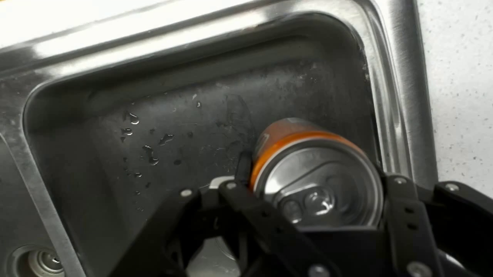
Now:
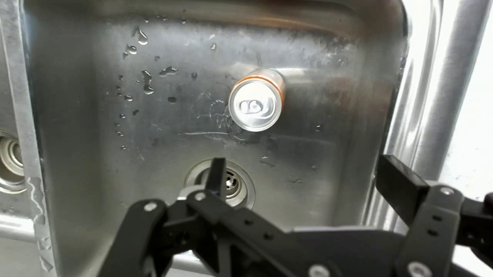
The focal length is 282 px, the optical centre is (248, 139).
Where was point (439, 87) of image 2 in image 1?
[404, 80]
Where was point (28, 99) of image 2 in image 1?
[55, 211]
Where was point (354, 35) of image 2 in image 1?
[316, 55]
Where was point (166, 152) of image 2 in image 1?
hidden
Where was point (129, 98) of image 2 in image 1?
[138, 174]
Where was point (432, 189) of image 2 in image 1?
on the gripper
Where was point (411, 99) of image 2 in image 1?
[385, 97]
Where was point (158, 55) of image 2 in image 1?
[152, 128]
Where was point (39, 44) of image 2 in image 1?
[50, 160]
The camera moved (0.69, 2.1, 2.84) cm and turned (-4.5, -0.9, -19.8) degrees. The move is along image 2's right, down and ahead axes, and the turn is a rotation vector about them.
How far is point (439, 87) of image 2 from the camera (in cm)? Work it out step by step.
In image 1: (404, 80)
Lens distortion: small
Without the rotation = (404, 80) rotated by (4.5, 0.9, 19.8) degrees = (427, 115)
Parallax in y = 115 − 87 = 28 px
Pixels from centre = 115 − 139 = -24 px
Depth = (focal length × move down − pixels from centre × move ahead) ÷ parallax = (282 × 2.1 − (-24) × 2.84) ÷ 28 = (592.2 − (-68.16)) ÷ 28 = 660.36 ÷ 28 = 23.6 cm
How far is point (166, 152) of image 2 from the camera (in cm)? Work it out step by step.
In image 1: hidden, so can't triangulate
Depth ≈ 42.8 cm
